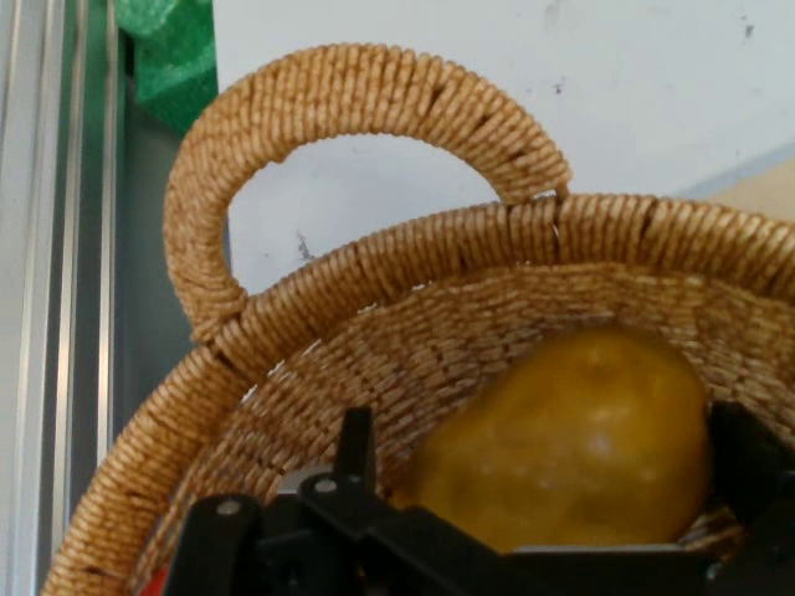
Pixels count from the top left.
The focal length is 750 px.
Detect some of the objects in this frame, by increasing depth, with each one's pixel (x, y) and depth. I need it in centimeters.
- woven wicker basket: [409, 322], 21.8 cm
- green foam object: [174, 49], 53.0 cm

